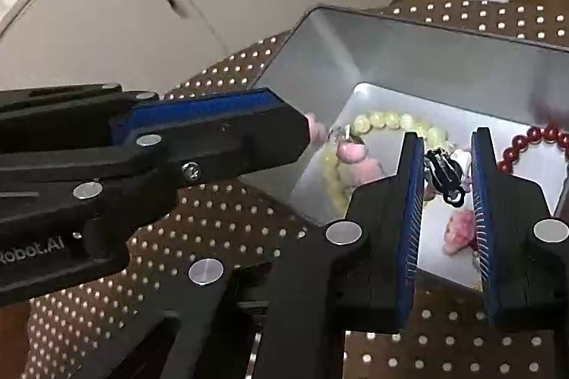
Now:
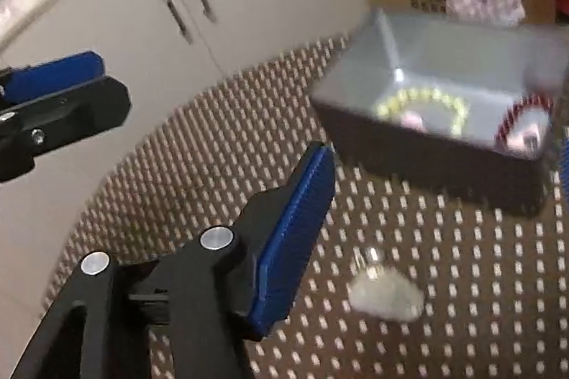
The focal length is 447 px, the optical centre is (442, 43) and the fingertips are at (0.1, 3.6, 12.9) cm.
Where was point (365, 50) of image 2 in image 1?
[313, 59]
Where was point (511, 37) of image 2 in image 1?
[511, 56]
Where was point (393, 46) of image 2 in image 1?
[346, 57]
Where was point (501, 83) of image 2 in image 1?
[499, 107]
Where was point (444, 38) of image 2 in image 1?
[417, 46]
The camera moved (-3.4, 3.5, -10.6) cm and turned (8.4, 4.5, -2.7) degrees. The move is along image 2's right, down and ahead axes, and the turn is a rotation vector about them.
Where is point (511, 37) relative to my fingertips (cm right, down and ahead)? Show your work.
In image 1: (511, 56)
Lens distortion: small
With the camera's turn undone = (511, 56) rotated by (-8.4, -4.5, 2.7) degrees = (474, 124)
Parallax in y = 124 - 37 = 87 px
Pixels from centre = 124 - 43 = 81 px
Depth = (focal length * move down - pixels from centre * move ahead) / parallax = (447 * 3.5 - 81 * (-10.6)) / 87 = (1564.5 - (-858.6)) / 87 = 2423.1 / 87 = 27.9 cm
Right of the camera = (x - centre x) * depth / focal length = (511 - 442) * 27.9 / 447 = 4.3 cm
Down from the camera = (y - centre y) * depth / focal length = (37 - 43) * 27.9 / 447 = -0.4 cm
From the fingertips = (right, down, depth) - fingertips = (4.3, -0.4, 27.9) - (0.1, 3.6, 12.9) = (4.2, -4.0, 15.0) cm
Between the fingers? no
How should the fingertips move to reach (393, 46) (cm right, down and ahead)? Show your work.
In image 1: (346, 57)
Lens distortion: small
With the camera's turn undone = (346, 57) rotated by (-8.4, -4.5, 2.7) degrees = (305, 119)
Parallax in x = 305 - 393 = -88 px
Pixels from centre = 305 - 442 = -137 px
Depth = (focal length * move right - pixels from centre * move ahead) / parallax = (447 * (-3.4) - (-137) * (-10.6)) / (-88) = (-1519.8 - 1452.2) / (-88) = -2972 / (-88) = 33.8 cm
Right of the camera = (x - centre x) * depth / focal length = (393 - 442) * 33.8 / 447 = -3.7 cm
Down from the camera = (y - centre y) * depth / focal length = (46 - 43) * 33.8 / 447 = 0.2 cm
From the fingertips = (right, down, depth) - fingertips = (-3.7, 0.2, 33.8) - (0.1, 3.6, 12.9) = (-3.8, -3.4, 20.9) cm
Between the fingers? no
